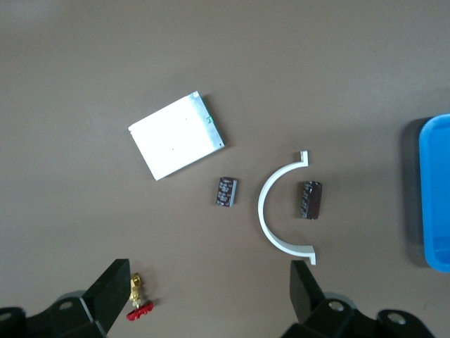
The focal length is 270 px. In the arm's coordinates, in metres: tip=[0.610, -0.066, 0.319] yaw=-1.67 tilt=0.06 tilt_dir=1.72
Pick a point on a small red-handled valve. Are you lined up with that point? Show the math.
Small red-handled valve: at (137, 303)
Going straight down, the gripper lands at: (231, 190)
Gap right in the image ~ -0.184 m
Gap up in the image ~ -0.220 m
Image right, in the arm's axes = (cos(yaw), sin(yaw)) = (cos(-1.67), sin(-1.67)) = (-0.099, -0.995)
Image up, in the arm's axes = (-sin(yaw), cos(yaw)) = (0.995, -0.099)
Move = gap right * image right + gap up * image up = -0.184 * (-0.099, -0.995) + (-0.220) * (0.995, -0.099) = (-0.201, 0.205) m
Target = tip + move = (0.610, -0.066) + (-0.201, 0.205) = (0.409, 0.139) m
Length of the move = sqrt((-0.201)**2 + 0.205**2) = 0.287 m
Lined up (within 0.02 m)? 0.287 >= 0.02, so no
